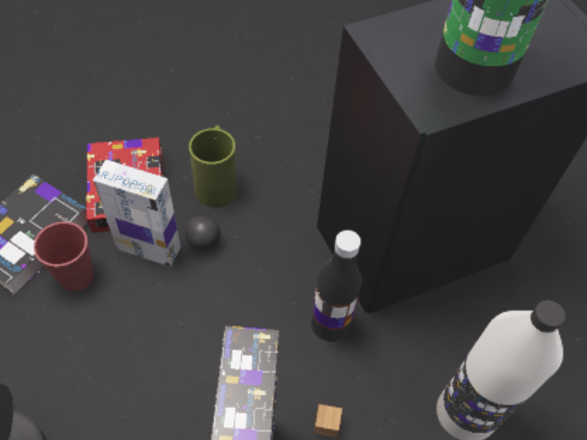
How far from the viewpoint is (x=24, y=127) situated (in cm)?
121.2

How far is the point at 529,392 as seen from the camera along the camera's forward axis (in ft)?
2.48

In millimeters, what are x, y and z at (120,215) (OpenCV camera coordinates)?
(-257, -4, 977)

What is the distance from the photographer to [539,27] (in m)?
0.80

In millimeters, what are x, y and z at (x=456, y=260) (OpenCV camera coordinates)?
(245, 64, 997)

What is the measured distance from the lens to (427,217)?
2.761ft

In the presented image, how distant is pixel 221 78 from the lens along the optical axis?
4.280 feet

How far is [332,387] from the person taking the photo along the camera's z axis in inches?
37.21

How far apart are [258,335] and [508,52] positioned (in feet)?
1.24

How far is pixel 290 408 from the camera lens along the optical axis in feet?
3.03

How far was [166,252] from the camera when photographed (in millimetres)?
1018

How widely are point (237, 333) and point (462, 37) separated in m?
0.37

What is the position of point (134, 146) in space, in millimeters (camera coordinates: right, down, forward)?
(-273, -122, 1144)

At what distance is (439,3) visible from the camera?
0.82 m
